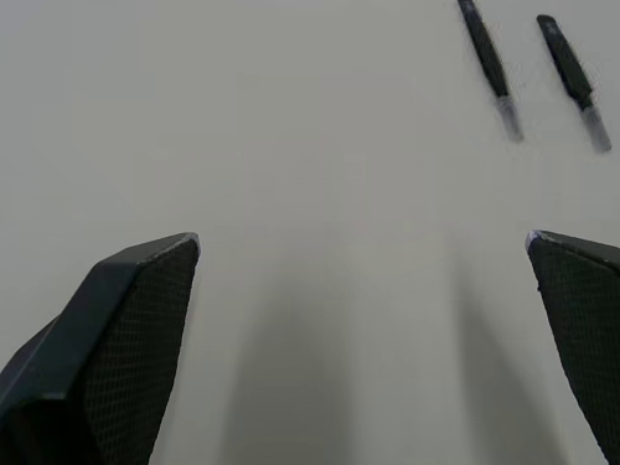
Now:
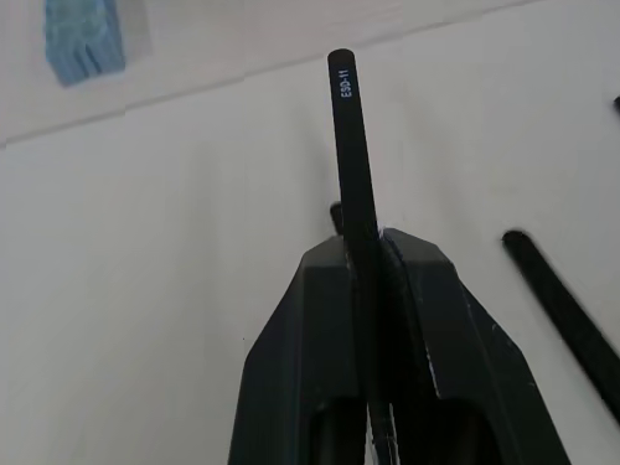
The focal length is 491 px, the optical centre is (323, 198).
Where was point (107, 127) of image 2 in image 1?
out of view
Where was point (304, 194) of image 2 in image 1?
[519, 1]
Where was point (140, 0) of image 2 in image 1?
out of view
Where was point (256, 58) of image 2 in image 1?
out of view
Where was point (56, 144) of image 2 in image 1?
out of view
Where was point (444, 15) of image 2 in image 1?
out of view
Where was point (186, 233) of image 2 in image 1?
out of view
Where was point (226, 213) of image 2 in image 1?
out of view
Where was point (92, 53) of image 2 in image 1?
out of view
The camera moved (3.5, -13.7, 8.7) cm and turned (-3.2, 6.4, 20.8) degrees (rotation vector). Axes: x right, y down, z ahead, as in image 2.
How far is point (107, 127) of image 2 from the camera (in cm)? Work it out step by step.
In image 1: out of view, so can't triangulate
Depth ≈ 19.9 cm
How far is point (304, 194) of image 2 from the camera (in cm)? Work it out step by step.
In image 1: (519, 1)
Lens distortion: small
Without the rotation = (519, 1) rotated by (3.2, -6.4, -20.8) degrees = (377, -72)
Parallax in y = -72 − 194 = -266 px
Pixels from centre = -72 − 198 = -270 px
Depth = (focal length × move down − pixels from centre × move ahead) / parallax = (491 × (-13.7) − (-270) × 8.7) / (-266) = (-6726.7 − (-2349)) / (-266) = -4377.7 / (-266) = 16.5 cm
